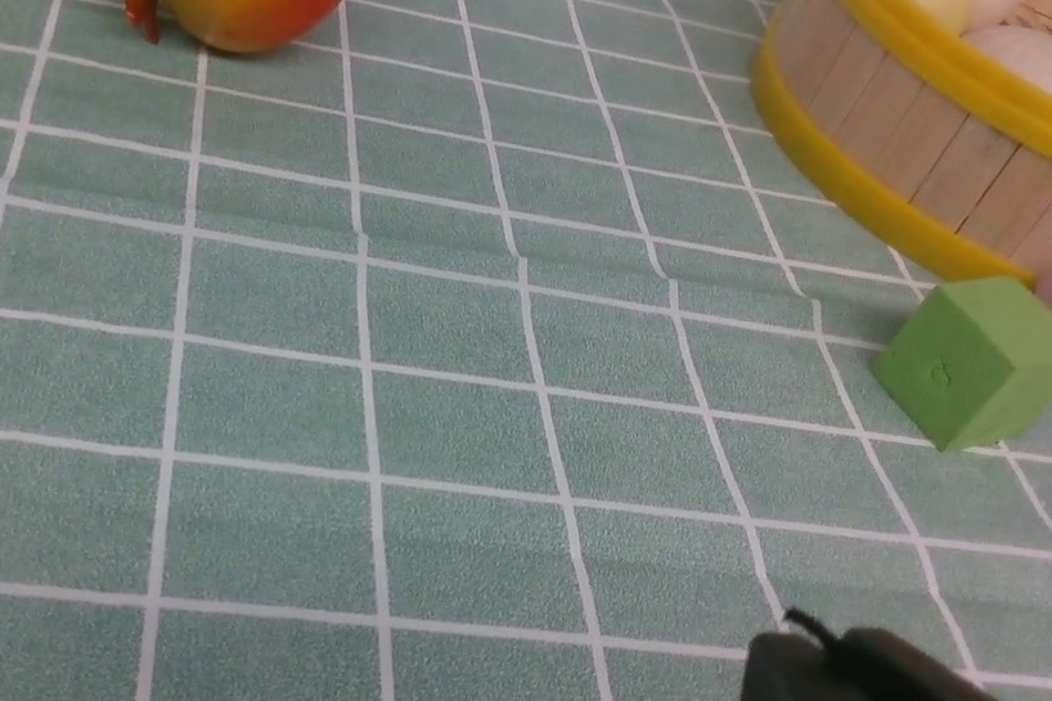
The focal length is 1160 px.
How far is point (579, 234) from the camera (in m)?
0.343
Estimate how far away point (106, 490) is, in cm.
23.2
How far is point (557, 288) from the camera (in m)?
0.319
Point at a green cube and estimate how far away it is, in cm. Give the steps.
Pixel: (979, 360)
Edge pixels: (918, 427), (1039, 297)
Size in pixels = sqrt((1039 - 918)^2 + (427 - 297)^2) = 178 px
Actual size ≈ 4.8 cm
Distance from the camera = focal length * actual size / size in pixels = 1160 * 4.8 / 178 = 31.3 cm
